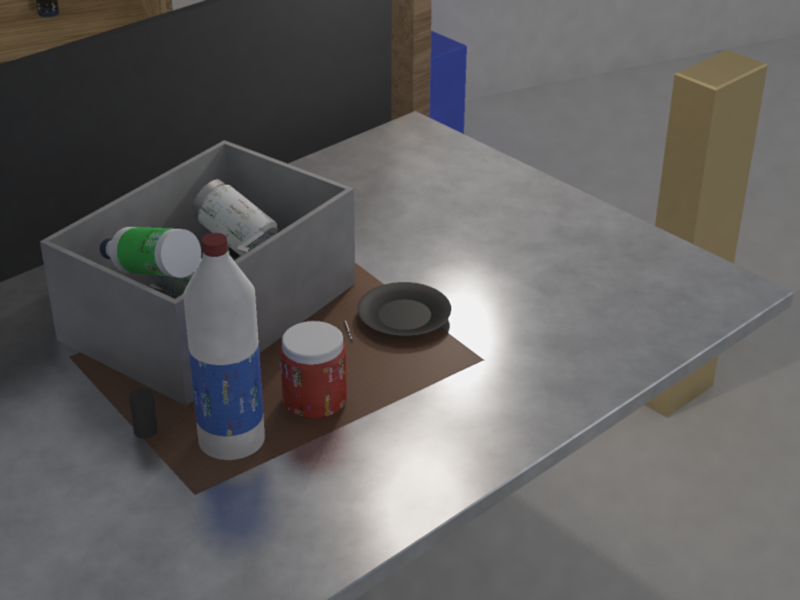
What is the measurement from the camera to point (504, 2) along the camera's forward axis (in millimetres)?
4546

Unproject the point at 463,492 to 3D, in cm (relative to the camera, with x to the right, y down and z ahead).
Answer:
(8.1, 24.4, 170.5)

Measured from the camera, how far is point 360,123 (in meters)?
2.630

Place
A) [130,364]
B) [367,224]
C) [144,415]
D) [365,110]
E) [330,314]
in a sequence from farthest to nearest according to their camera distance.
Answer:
[365,110]
[367,224]
[330,314]
[130,364]
[144,415]

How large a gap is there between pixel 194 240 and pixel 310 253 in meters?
0.207

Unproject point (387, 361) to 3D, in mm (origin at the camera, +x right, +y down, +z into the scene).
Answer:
(-18, 88, 1933)

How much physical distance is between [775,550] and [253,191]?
1.458 meters

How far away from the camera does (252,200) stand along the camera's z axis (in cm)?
214.5

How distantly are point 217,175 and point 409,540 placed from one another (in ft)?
2.504

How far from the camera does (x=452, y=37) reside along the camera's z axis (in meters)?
4.533

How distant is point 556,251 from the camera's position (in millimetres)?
2182

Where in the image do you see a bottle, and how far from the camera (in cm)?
(153,251), 180.2 cm

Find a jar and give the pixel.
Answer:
(231, 215)

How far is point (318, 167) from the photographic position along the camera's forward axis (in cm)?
241.4

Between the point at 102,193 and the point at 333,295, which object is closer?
the point at 333,295

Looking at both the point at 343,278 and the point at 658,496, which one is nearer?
the point at 343,278

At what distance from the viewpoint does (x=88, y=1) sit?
357.7 cm

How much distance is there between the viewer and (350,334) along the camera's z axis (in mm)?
1984

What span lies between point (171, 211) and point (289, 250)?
0.254 metres
